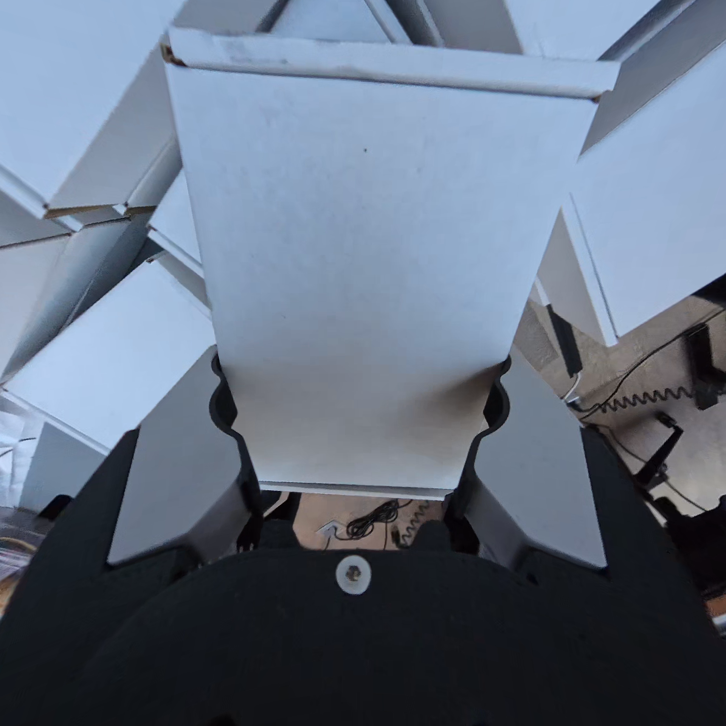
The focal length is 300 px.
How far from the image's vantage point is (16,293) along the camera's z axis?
0.153 meters

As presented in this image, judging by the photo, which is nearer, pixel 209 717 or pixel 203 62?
pixel 209 717

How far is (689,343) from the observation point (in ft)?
4.243

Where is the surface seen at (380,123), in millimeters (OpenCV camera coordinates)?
(4, -60, 77)

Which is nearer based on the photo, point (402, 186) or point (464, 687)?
point (464, 687)

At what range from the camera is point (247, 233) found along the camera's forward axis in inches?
3.55

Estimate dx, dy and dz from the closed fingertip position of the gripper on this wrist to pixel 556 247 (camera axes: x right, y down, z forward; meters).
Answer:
(0.100, -0.045, 0.004)

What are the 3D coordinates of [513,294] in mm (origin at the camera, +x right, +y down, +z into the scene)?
(49, -22, 100)

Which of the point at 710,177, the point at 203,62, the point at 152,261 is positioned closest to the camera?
the point at 203,62

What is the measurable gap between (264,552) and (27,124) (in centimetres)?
15.4

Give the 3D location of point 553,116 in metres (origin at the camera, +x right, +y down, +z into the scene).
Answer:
(0.048, -0.062, 0.076)

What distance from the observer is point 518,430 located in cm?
8.2

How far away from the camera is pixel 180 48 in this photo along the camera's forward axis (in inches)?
2.74

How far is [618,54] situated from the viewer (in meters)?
0.150

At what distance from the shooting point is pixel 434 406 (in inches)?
4.89

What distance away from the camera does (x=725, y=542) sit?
1103 mm

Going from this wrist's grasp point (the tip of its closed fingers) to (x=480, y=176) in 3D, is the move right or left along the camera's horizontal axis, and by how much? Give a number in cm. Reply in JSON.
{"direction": "right", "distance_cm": 3.3}

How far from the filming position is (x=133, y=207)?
16.6cm

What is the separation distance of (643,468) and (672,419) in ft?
0.943

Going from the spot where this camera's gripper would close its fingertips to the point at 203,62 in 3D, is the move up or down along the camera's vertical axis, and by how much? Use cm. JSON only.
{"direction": "up", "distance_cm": 5.5}

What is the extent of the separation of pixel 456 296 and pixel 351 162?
50mm

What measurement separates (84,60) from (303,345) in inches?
4.32

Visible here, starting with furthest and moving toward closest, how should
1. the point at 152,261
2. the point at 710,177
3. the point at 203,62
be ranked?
the point at 152,261, the point at 710,177, the point at 203,62

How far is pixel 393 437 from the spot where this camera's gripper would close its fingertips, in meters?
0.053

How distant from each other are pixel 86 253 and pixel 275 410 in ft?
0.553

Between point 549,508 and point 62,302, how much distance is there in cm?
28.5

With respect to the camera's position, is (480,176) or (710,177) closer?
(480,176)
